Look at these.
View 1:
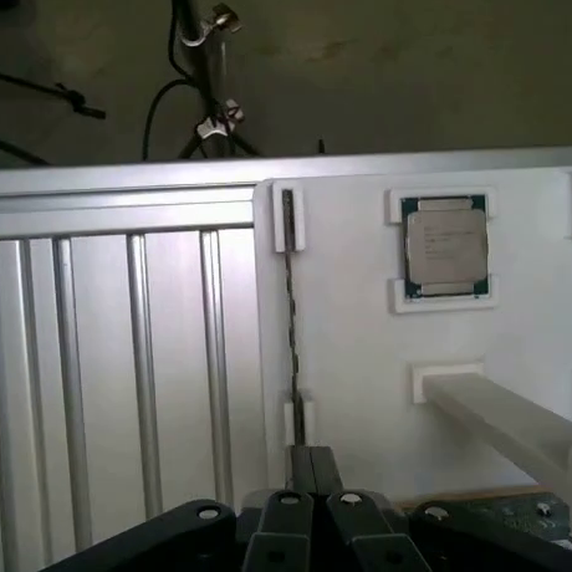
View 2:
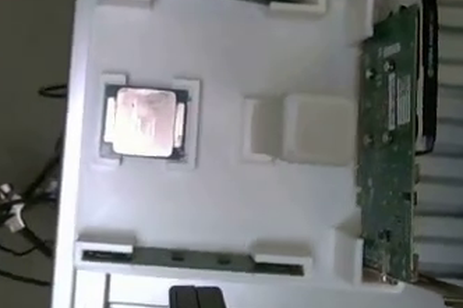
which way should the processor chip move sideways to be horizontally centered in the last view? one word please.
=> right
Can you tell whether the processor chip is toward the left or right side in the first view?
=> right
